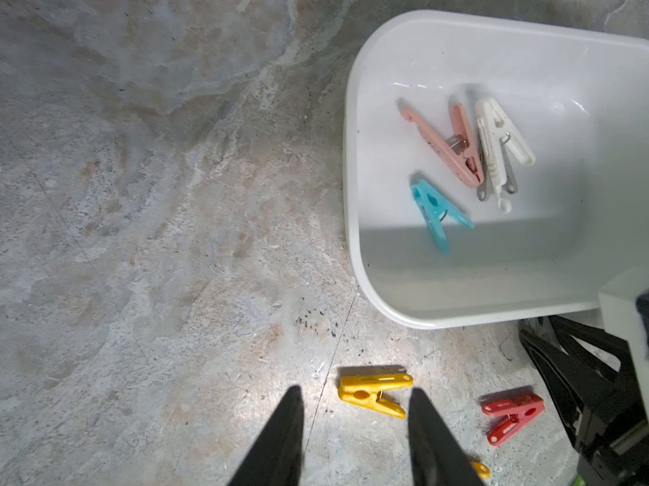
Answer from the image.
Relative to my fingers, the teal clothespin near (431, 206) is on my right.
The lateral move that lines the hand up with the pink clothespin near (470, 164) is 9 centimetres to the right.
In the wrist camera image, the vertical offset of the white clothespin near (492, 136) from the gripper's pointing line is 3 centimetres up.
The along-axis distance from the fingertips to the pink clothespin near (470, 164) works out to 17 centimetres.
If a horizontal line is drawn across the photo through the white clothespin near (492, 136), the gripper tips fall below it.
